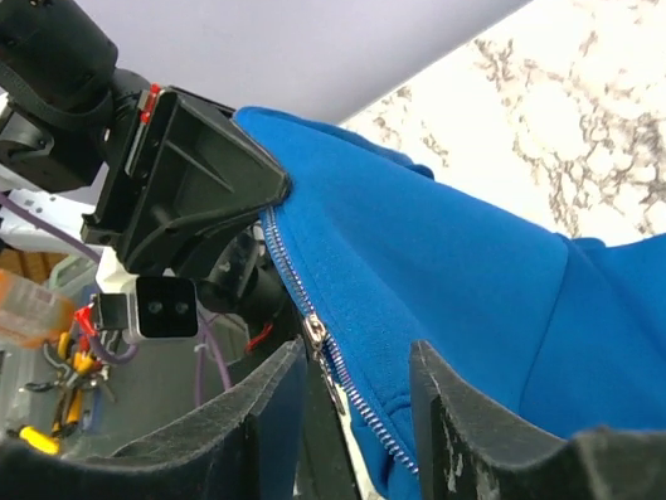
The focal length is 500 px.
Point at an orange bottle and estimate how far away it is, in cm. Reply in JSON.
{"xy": [11, 309], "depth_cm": 72.2}
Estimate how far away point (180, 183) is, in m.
0.26
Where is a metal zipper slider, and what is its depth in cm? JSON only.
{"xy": [314, 328], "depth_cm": 19.7}
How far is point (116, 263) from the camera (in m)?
0.29
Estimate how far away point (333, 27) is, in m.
0.66
